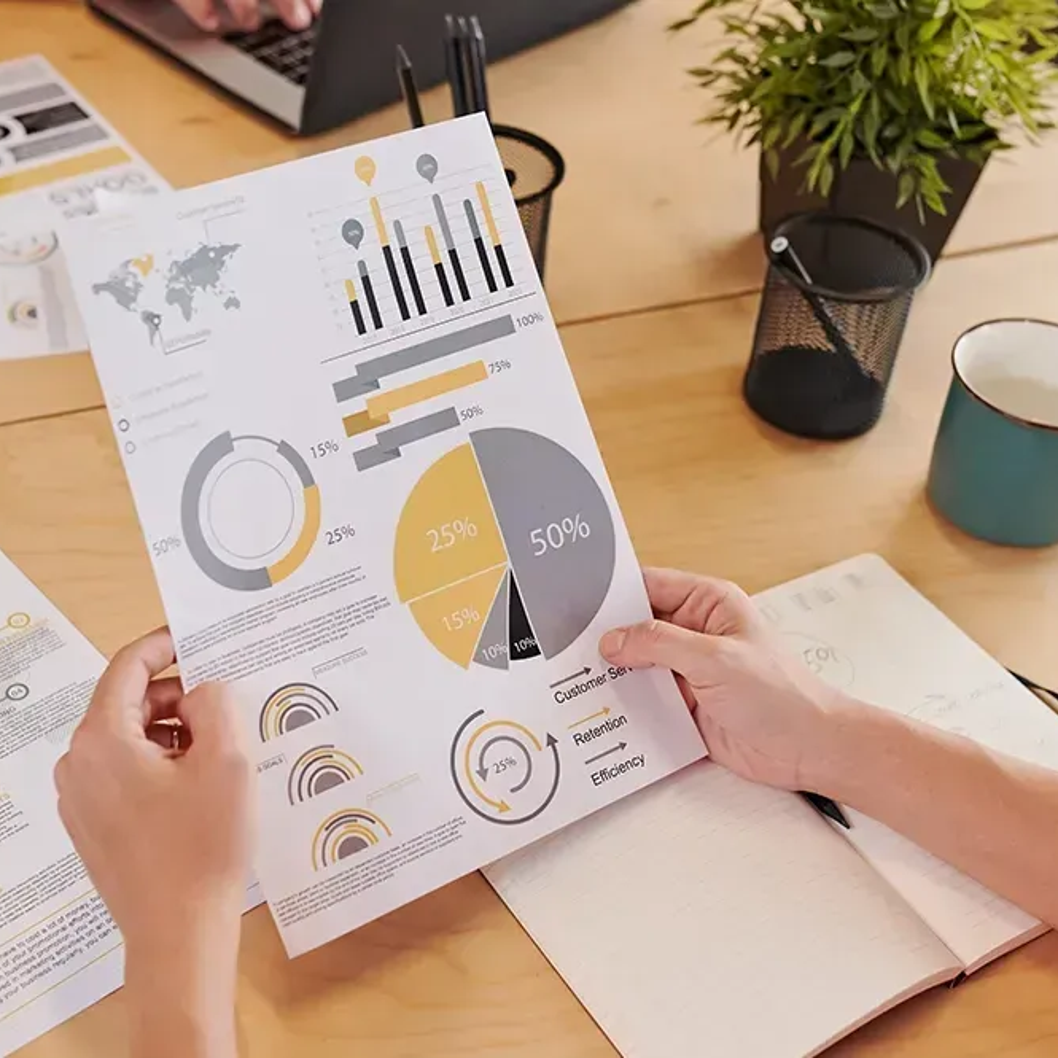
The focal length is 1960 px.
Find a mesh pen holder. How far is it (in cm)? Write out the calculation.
Position in the image: (831, 323)
Opposite edges: (799, 435), (861, 218)
Apparent size = √((861 - 799)² + (435 - 218)²) = 226 px
Physical size ≈ 10.5 cm
Distance from the camera = focal length · physical size / apparent size = 1960 · 10.5 / 226 = 91.1 cm
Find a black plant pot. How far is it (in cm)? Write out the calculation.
Position in the image: (866, 198)
Opposite edges: (762, 191), (964, 206)
Apparent size = √((964 - 762)² + (206 - 191)²) = 203 px
Physical size ≈ 10.1 cm
Distance from the camera = focal length · physical size / apparent size = 1960 · 10.1 / 203 = 97.5 cm
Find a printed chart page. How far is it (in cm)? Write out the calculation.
Position in the image: (374, 513)
Opposite edges: (272, 169), (484, 861)
Apparent size = √((484 - 272)² + (861 - 169)²) = 724 px
Physical size ≈ 27.1 cm
Distance from the camera = focal length · physical size / apparent size = 1960 · 27.1 / 724 = 73.4 cm
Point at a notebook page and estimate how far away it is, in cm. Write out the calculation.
Position in the image: (937, 694)
Opposite edges: (850, 560), (1022, 942)
Apparent size = √((1022 - 850)² + (942 - 560)²) = 419 px
Physical size ≈ 17.1 cm
Distance from the camera = focal length · physical size / apparent size = 1960 · 17.1 / 419 = 80.0 cm
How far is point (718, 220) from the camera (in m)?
1.061
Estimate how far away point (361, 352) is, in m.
0.736
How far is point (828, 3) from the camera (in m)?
0.928
